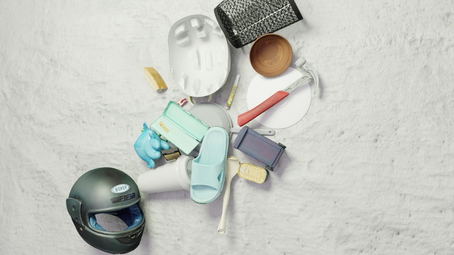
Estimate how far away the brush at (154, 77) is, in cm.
129.6
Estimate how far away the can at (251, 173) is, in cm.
113.5
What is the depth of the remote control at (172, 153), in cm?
116.9
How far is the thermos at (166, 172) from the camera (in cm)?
120.3
